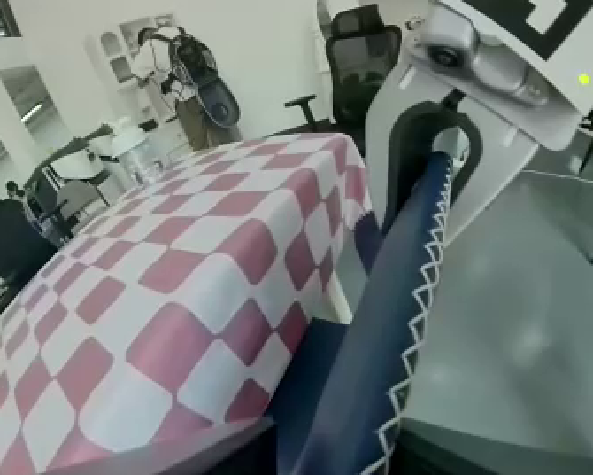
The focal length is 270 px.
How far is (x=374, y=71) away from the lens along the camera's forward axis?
55.39 inches

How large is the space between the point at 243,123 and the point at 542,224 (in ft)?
8.690

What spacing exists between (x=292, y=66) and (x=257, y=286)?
2779mm

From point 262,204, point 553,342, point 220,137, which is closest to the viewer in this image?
point 262,204

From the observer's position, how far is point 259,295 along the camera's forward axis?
31.7cm

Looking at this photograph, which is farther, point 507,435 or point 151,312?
point 507,435

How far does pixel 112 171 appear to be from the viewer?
2402 mm

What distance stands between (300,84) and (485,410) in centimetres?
292.9

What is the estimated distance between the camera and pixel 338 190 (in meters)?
0.482

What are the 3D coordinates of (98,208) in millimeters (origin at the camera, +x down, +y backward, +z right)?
(-309, -2036, -1689)

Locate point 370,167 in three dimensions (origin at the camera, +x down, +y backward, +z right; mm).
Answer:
(-48, -175, 49)

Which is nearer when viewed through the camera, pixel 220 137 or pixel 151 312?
pixel 151 312

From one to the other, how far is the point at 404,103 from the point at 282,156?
35.1 centimetres

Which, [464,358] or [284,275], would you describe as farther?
[464,358]

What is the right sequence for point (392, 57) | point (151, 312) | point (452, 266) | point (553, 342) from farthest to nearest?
point (392, 57)
point (452, 266)
point (553, 342)
point (151, 312)

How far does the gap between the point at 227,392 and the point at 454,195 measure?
304 mm

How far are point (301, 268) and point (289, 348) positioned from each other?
130 millimetres

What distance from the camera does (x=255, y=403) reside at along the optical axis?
323 mm

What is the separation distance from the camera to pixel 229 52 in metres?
2.296

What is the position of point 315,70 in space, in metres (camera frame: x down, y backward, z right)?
(-1.683, -2.521, 0.172)

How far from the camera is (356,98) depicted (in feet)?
5.034

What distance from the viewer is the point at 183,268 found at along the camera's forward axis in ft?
0.935

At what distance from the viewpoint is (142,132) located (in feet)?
1.971
